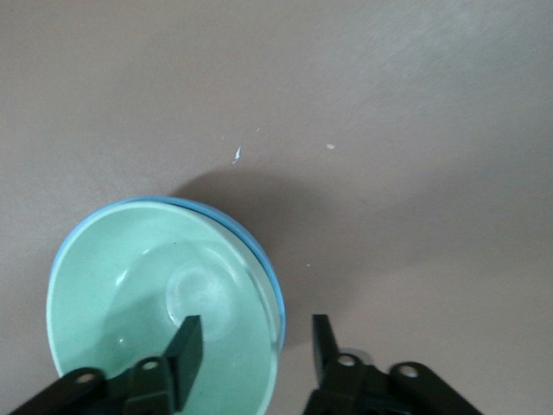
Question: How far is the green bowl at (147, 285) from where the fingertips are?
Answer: ~0.086 m

